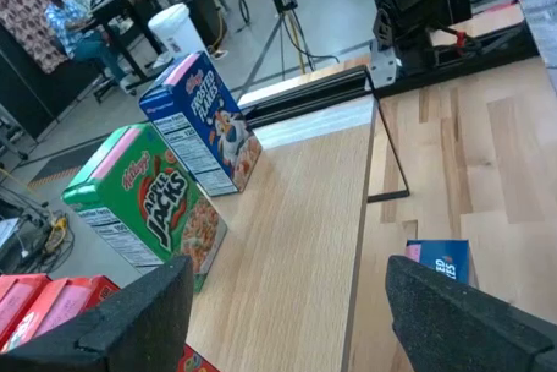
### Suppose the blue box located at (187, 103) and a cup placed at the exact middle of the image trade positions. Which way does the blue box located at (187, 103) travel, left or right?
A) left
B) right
B) right

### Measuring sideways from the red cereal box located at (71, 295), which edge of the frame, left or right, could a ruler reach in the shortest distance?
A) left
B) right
A) left

